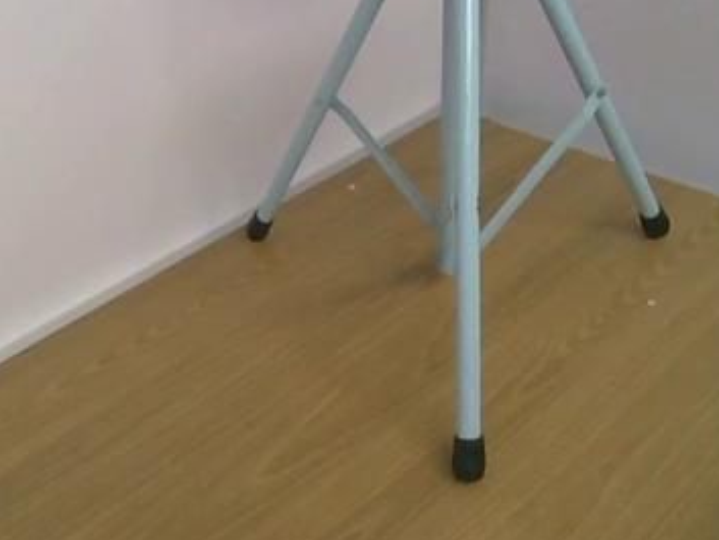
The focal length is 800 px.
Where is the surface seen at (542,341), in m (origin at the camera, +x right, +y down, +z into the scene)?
(0.124, 0.050, 0.569)

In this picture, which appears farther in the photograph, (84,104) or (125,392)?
(84,104)

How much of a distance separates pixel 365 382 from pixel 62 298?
26.6 cm

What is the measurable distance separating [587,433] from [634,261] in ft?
0.61

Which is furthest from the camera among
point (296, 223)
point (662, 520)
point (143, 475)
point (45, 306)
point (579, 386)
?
point (296, 223)

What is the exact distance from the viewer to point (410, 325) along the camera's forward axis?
588mm

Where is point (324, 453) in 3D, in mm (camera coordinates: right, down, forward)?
(-22, 114, 490)

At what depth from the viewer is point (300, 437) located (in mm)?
502

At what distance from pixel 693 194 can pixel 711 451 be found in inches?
11.33

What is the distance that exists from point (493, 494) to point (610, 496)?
2.49 inches

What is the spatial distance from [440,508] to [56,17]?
0.41 m

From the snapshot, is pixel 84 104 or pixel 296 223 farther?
pixel 296 223

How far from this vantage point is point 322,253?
666 millimetres

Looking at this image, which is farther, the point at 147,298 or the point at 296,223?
the point at 296,223

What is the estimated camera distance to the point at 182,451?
49.4 centimetres

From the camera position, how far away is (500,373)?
54.4 centimetres

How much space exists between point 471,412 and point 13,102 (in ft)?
1.22

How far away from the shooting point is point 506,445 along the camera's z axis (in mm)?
494

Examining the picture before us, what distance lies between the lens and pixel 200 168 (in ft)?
2.26

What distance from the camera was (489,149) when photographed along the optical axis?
2.599ft

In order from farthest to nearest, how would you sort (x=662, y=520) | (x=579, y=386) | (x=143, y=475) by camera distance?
(x=579, y=386)
(x=143, y=475)
(x=662, y=520)

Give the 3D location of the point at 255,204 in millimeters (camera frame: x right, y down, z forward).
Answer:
(-99, -61, 754)

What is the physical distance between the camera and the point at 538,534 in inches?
17.36
